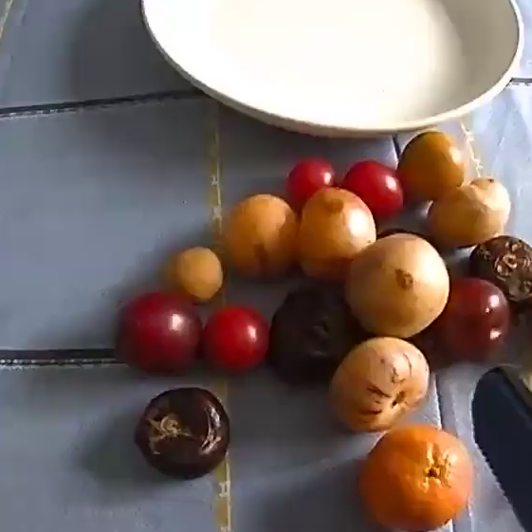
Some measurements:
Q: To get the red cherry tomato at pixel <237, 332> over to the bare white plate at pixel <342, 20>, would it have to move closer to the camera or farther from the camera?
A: farther
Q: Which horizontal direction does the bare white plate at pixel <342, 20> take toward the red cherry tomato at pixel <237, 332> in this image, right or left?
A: left
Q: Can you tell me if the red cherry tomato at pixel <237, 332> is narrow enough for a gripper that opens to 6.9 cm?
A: yes
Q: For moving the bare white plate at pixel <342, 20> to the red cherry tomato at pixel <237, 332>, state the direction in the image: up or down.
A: down
